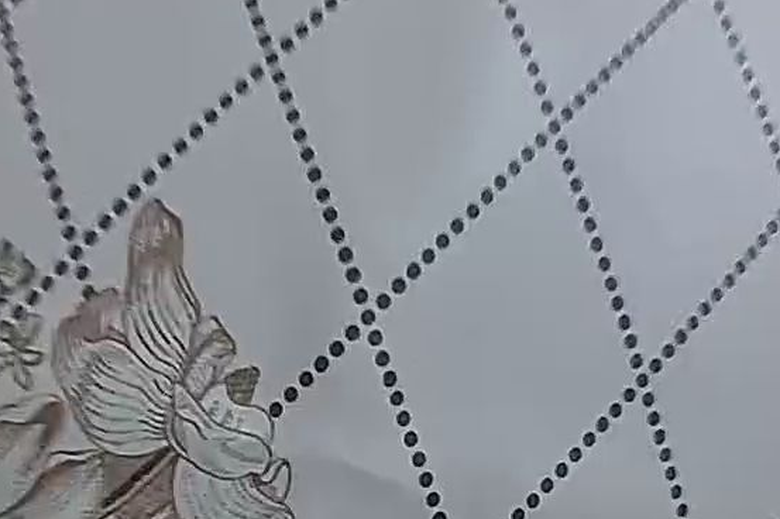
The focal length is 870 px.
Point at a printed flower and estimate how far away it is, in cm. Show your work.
Pixel: (154, 384)
Opposite edges: (102, 450), (253, 388)
Size in the image = √((253 - 102)² + (450 - 388)²) = 163 px
True size ≈ 3.7 cm
Depth = focal length · true size / size in the image = 870 · 3.7 / 163 = 19.7 cm
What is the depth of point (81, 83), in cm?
18.8
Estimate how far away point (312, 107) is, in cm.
19.0
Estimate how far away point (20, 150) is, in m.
0.188
